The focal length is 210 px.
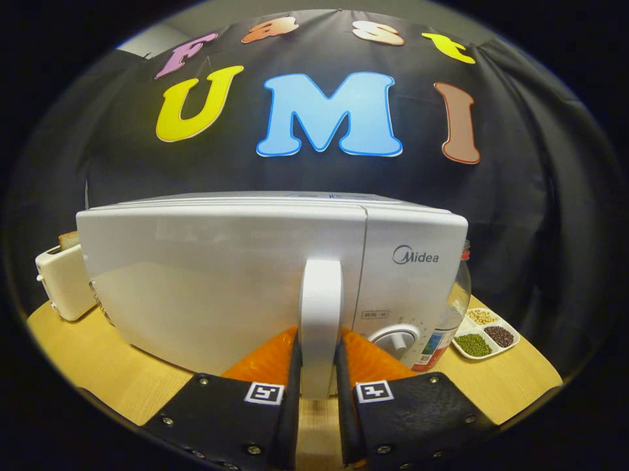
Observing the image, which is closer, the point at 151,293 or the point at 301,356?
the point at 301,356

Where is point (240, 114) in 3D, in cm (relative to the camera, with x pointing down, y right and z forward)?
(-37.3, -19.8, 46.4)

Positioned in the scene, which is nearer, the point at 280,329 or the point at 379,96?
the point at 280,329

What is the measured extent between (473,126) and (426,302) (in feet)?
1.94

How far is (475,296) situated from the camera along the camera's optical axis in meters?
0.47

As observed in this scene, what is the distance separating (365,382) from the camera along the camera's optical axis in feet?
0.23

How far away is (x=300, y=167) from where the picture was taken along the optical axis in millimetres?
484

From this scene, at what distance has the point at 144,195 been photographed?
1.714 feet

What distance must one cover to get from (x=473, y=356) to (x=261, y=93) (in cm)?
78.6

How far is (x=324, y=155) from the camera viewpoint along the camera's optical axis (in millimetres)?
469

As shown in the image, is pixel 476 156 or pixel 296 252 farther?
pixel 476 156

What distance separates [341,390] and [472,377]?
272mm

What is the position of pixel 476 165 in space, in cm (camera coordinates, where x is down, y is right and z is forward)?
(-21.4, 41.6, 41.0)

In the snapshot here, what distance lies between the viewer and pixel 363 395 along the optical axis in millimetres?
57

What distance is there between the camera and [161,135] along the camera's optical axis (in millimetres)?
483

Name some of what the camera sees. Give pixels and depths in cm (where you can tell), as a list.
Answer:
- small white toaster (63,281)
- round knob (396,340): 12.5 cm
- jar (451,307): 16.0 cm
- white microwave (261,281): 12.1 cm
- wooden table (111,373)

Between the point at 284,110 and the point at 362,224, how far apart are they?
1.634ft

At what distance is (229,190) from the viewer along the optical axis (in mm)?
515
